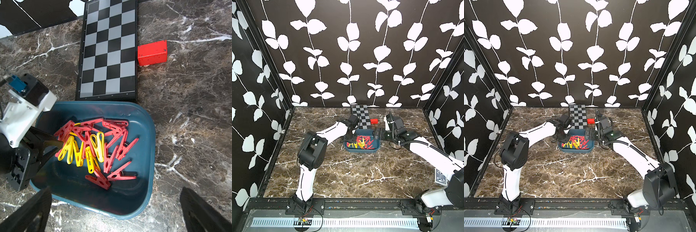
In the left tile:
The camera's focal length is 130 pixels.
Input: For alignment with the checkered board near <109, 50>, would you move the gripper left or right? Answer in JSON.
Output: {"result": "left"}
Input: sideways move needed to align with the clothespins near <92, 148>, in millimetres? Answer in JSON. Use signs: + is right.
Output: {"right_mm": -51}
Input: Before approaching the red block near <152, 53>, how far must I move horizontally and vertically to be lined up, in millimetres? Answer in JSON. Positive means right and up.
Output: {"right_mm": 75, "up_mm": 82}
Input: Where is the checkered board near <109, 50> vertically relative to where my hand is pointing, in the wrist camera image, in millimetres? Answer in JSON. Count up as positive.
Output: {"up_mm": 86}
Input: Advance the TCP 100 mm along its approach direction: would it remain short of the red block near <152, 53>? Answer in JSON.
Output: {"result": true}
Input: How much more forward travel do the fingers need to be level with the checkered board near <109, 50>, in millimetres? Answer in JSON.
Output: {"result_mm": 274}
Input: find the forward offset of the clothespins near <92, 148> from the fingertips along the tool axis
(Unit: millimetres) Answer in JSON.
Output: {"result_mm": 162}
